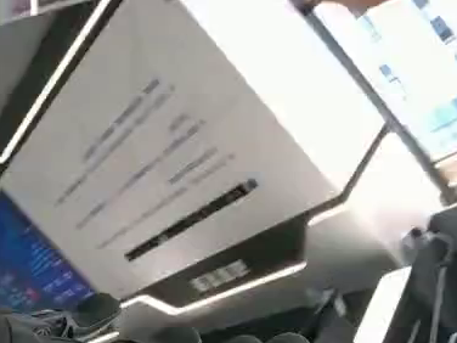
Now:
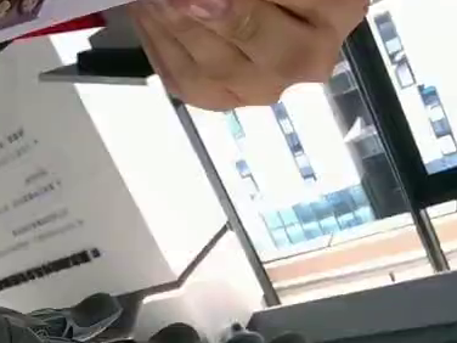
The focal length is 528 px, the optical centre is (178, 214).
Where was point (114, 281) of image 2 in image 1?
[274, 209]
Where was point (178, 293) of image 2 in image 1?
[345, 208]
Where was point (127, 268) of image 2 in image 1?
[285, 193]
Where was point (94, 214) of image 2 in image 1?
[242, 146]
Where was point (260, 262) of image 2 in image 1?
[430, 162]
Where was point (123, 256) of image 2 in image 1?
[279, 181]
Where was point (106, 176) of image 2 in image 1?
[247, 105]
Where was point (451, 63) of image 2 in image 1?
out of view
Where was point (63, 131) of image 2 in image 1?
[196, 70]
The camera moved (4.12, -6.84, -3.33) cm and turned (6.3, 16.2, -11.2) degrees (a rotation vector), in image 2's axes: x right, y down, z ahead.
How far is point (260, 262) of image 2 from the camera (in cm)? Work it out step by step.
Same point in image 1: (430, 162)
Lens distortion: small
Without the rotation = (430, 162) rotated by (-6.3, -16.2, 11.2) degrees = (265, 254)
Shift in y = 254 - 262 = -8 px, too small to triangulate
Estimated depth ≈ 421.2 cm
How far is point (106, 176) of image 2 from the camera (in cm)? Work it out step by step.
Same point in image 1: (247, 105)
Lens distortion: small
Without the rotation = (247, 105) rotated by (-6.3, -16.2, 11.2) degrees = (112, 165)
Shift in y = 165 - 176 = -11 px
Pixels from centre = 165 - 214 = -49 px
Depth = (focal length × move down - pixels from centre × move ahead) / shift = (528 × (-6.84) - (-49) × (-3.33)) / (-11) = (-3611.52 - 163.17) / (-11) = -3774.69 / (-11) = 343.2 cm
